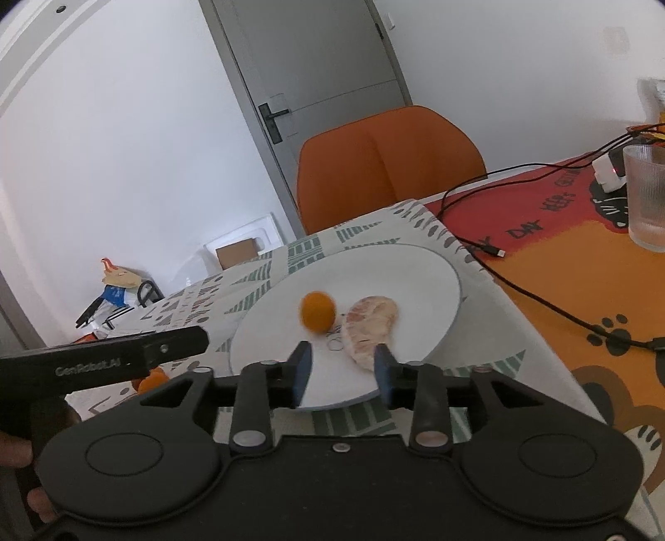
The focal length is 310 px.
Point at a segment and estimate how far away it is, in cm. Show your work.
Position in the image: (370, 324)
Endpoints: (341, 323), (390, 338)
Size in pixels = sqrt((390 - 341)^2 + (338 - 323)^2) = 51 px
Actual size: about 4.3 cm
Distance = focal length * actual size / size in pixels = 310 * 4.3 / 51 = 26.1 cm
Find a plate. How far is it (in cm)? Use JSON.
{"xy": [424, 283], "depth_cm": 26.9}
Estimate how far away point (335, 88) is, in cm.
142.8
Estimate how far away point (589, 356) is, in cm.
16.4
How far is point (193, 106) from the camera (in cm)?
136.6
